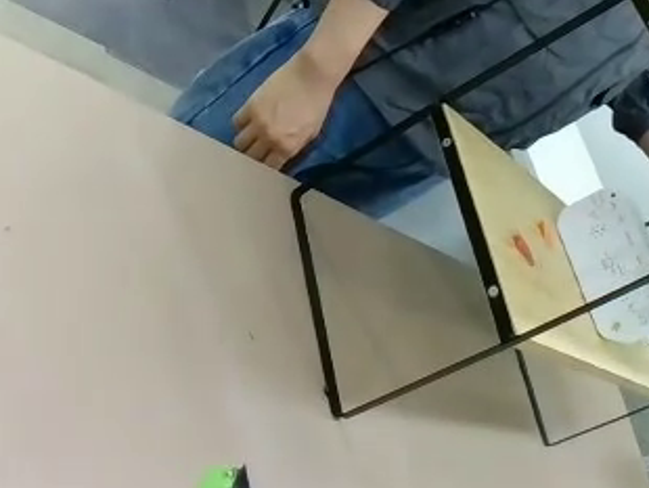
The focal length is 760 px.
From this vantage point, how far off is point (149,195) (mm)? About 519mm
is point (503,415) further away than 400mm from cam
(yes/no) Yes
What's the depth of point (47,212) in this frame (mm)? About 438mm
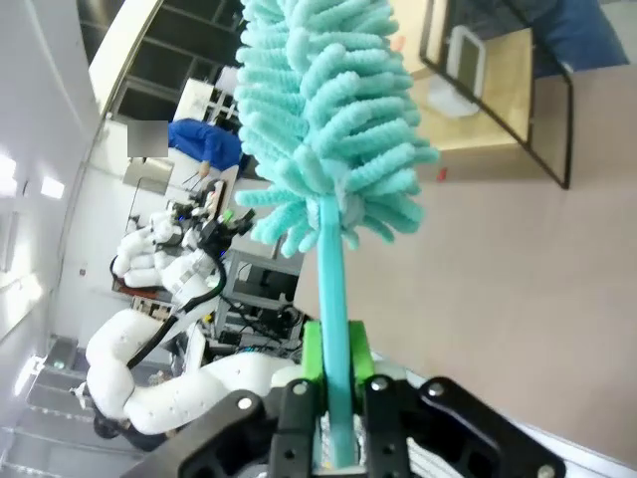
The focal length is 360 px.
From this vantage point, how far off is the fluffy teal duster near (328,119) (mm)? About 131mm
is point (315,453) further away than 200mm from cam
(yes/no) No
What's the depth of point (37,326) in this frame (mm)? About 3648mm
